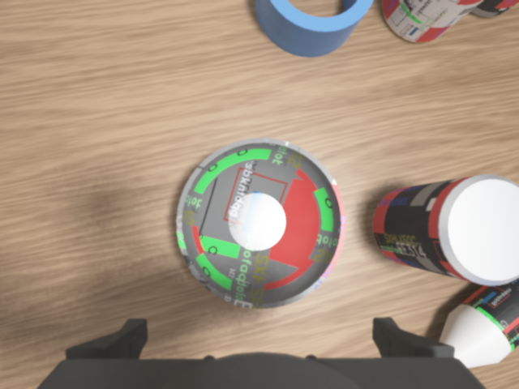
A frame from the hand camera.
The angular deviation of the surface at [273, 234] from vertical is 90°.
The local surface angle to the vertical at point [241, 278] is 44°.
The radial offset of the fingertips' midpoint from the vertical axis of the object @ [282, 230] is 2 in.
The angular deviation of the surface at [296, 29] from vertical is 1°.
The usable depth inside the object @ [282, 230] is 2 in.
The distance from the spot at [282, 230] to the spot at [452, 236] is 6 in.
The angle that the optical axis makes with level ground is 83°.
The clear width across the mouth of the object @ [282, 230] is 5 in.
